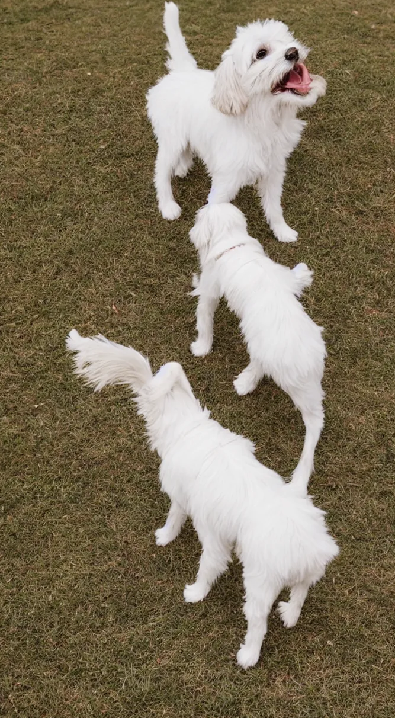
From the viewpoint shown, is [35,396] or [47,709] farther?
[35,396]

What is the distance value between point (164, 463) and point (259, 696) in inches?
48.5

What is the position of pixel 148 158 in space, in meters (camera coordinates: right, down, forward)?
(-0.41, -1.66, 4.90)

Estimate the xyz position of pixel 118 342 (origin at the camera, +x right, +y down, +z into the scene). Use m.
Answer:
(-0.54, -0.11, 4.01)

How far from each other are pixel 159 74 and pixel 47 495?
12.9 feet

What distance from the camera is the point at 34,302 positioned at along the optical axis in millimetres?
4206

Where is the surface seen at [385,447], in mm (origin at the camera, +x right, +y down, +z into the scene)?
(1136, 536, 3573)

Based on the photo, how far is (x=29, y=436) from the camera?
368cm

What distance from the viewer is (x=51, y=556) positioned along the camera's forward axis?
3272 mm

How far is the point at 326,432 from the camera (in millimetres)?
3613

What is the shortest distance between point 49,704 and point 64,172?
3786 mm

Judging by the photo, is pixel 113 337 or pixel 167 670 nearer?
pixel 167 670

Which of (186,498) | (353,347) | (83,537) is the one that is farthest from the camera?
(353,347)

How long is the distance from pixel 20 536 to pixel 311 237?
9.48 ft

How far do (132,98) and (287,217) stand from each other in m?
1.90

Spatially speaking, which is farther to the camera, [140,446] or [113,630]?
[140,446]

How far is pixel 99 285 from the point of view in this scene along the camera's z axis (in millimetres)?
4276

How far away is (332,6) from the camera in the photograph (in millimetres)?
5934

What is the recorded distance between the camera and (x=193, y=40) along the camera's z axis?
18.5ft

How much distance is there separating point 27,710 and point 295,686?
1.31 m

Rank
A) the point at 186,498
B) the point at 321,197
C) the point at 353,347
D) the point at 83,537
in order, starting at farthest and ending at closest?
the point at 321,197, the point at 353,347, the point at 83,537, the point at 186,498

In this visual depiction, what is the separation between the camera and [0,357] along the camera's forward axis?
3.97 m

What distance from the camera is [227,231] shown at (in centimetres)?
325
